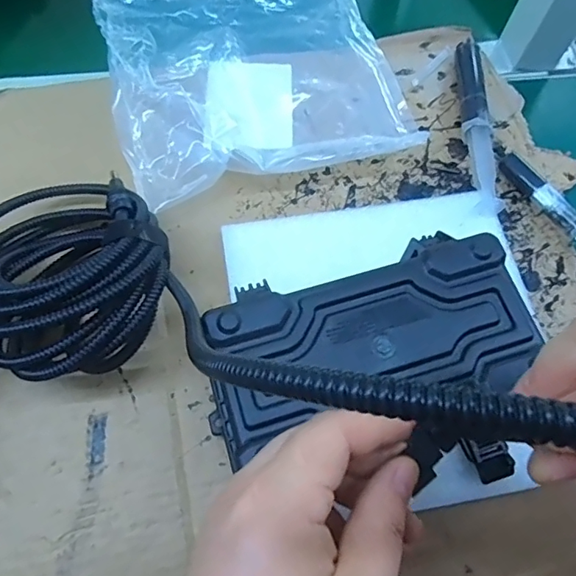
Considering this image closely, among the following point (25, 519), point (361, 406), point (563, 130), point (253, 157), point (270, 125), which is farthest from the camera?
point (563, 130)

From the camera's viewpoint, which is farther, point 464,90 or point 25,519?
point 464,90

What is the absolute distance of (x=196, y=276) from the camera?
345mm

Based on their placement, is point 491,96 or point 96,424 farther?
point 491,96

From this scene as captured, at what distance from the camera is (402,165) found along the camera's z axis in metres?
0.386

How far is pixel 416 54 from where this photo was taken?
431 millimetres

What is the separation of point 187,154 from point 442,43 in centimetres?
25.5

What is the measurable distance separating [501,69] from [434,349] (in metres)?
0.320

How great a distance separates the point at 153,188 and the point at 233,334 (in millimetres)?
165

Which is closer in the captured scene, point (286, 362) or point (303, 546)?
point (303, 546)

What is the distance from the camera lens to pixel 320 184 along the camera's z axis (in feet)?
1.243

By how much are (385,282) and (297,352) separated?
58mm

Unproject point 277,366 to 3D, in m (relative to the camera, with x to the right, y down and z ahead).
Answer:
(-0.005, 0.037, 0.232)

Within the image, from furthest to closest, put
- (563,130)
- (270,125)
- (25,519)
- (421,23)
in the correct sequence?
1. (421,23)
2. (563,130)
3. (270,125)
4. (25,519)

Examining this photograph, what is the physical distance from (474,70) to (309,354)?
30.6 centimetres

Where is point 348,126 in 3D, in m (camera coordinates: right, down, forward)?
(0.048, -0.128, 0.389)

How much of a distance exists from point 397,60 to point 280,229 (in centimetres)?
20.4

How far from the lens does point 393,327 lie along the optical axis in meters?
0.241

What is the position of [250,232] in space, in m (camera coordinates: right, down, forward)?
(-0.027, -0.040, 0.351)

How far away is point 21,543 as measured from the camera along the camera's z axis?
0.926 ft

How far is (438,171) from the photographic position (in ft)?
1.264

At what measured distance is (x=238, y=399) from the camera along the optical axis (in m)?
0.228

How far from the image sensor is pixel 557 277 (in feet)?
1.154
